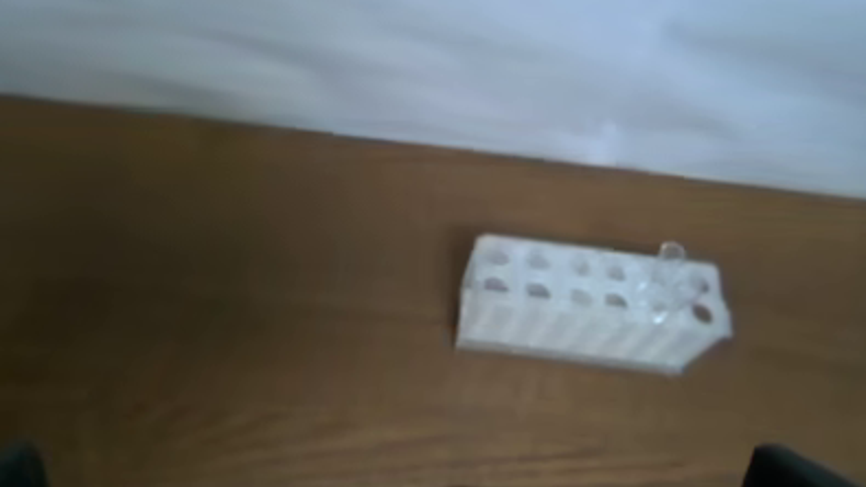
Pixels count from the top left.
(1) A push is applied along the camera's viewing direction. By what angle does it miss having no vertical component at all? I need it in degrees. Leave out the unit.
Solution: 61
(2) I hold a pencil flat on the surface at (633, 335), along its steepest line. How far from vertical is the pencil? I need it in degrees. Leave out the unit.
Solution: 3
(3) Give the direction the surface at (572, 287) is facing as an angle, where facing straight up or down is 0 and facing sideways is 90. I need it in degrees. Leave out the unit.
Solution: 11
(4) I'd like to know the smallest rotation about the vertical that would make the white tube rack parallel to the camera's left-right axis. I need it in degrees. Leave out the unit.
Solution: 6
